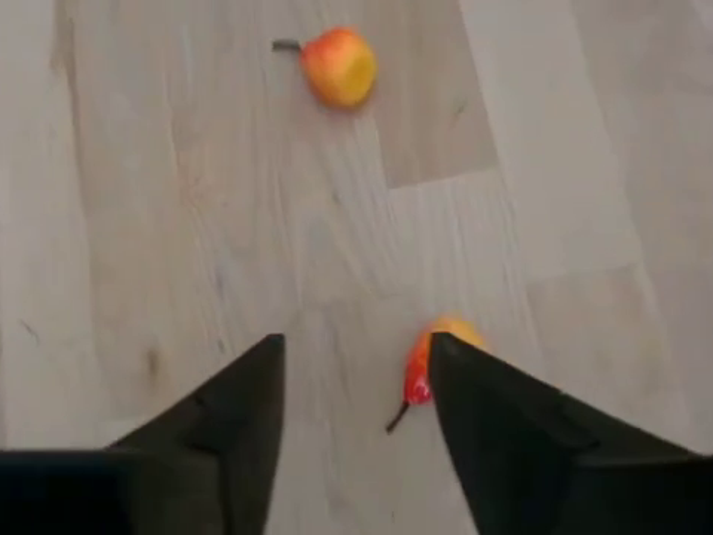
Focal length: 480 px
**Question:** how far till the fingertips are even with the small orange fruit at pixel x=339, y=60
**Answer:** 117 millimetres

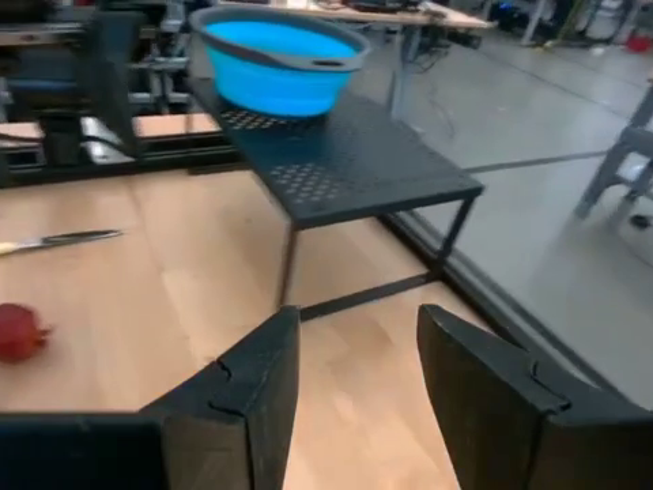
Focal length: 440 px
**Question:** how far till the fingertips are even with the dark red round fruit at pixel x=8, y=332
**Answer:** 200 millimetres

